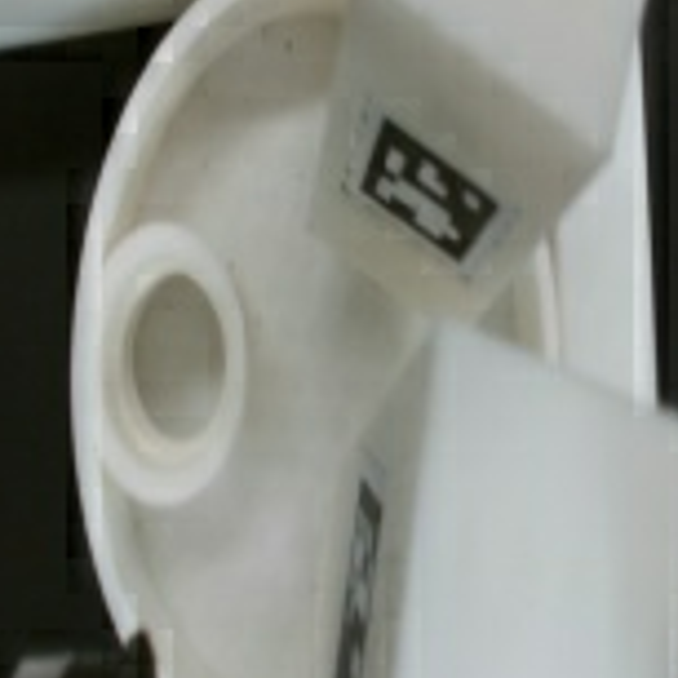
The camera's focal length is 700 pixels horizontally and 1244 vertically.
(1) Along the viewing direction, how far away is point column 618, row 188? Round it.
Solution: 15cm
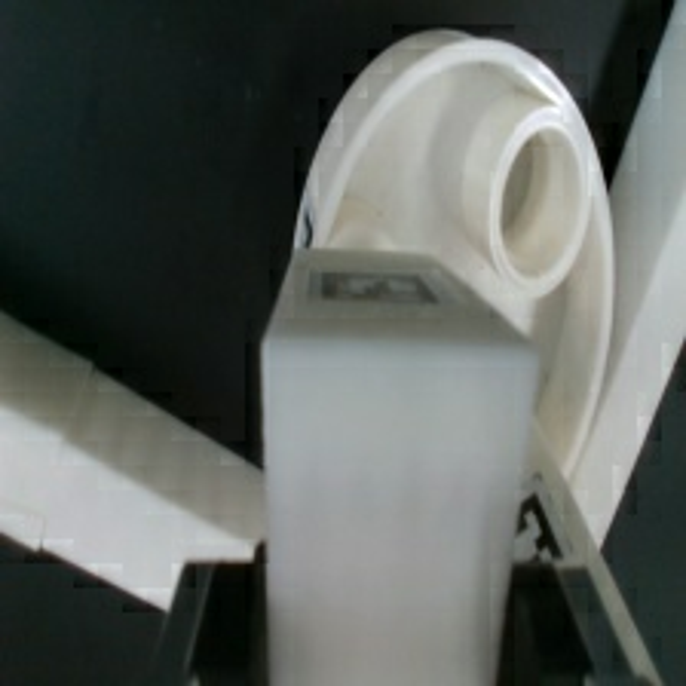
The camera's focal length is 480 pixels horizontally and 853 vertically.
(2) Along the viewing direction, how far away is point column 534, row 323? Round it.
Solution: 17cm
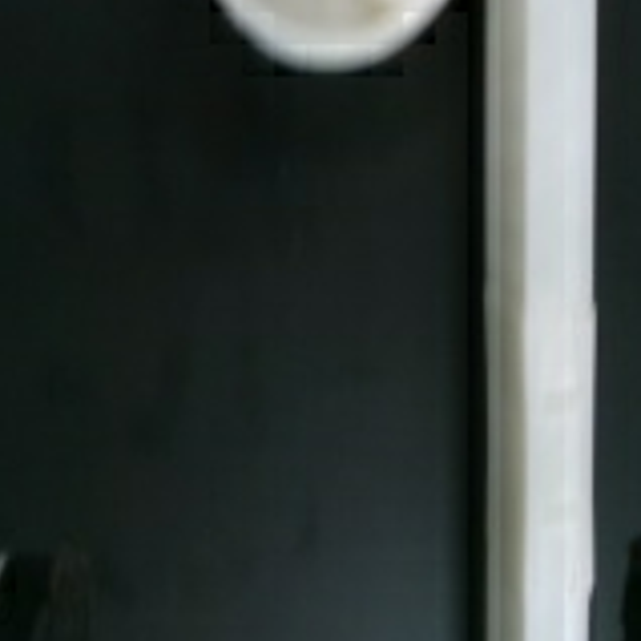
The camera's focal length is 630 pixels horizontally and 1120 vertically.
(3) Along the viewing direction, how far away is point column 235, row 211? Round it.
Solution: 20cm
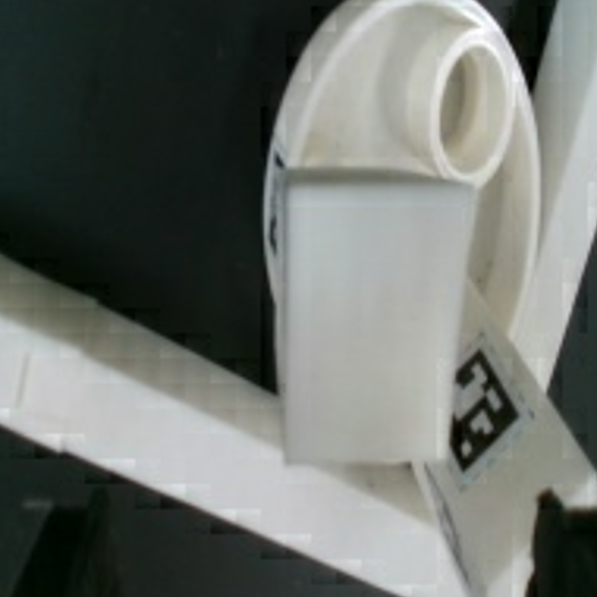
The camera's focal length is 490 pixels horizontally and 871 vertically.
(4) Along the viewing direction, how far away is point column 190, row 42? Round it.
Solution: 18cm
